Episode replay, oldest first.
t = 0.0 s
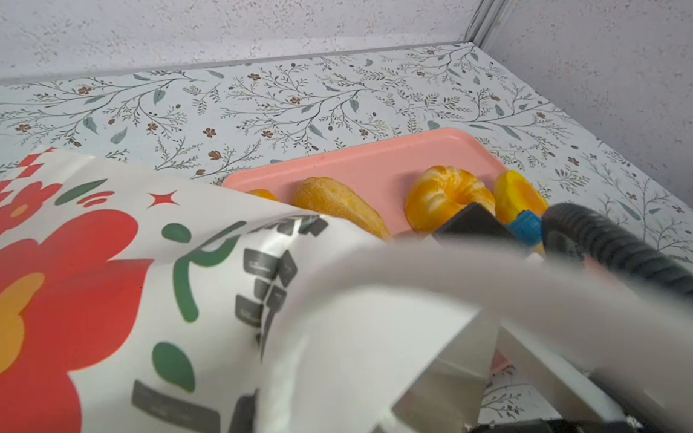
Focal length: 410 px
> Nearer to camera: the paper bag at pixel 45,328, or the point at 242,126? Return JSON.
{"estimate": "paper bag at pixel 45,328"}
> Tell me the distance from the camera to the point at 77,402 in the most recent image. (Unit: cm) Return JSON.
{"estimate_cm": 10.8}
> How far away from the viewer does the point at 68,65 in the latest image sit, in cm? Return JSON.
{"estimate_cm": 49.2}
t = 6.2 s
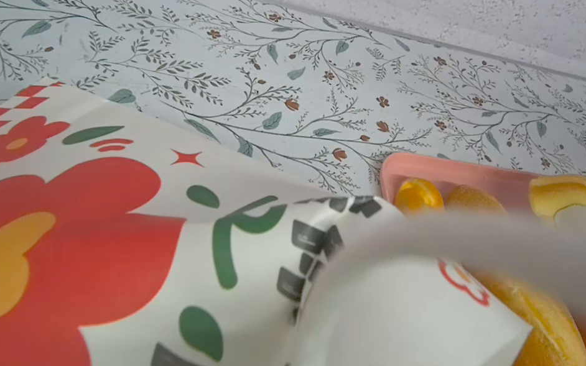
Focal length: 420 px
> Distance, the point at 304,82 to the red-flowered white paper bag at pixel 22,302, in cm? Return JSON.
{"estimate_cm": 38.8}
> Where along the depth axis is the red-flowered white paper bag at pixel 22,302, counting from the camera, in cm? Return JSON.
{"estimate_cm": 12.6}
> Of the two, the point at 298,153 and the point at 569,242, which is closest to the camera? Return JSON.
{"estimate": "point at 569,242"}
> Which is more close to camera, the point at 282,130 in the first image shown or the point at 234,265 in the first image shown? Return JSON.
{"estimate": "point at 234,265 in the first image shown"}
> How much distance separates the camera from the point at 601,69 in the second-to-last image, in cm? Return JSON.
{"estimate_cm": 77.9}
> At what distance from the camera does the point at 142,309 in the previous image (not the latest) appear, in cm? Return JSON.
{"estimate_cm": 12.2}
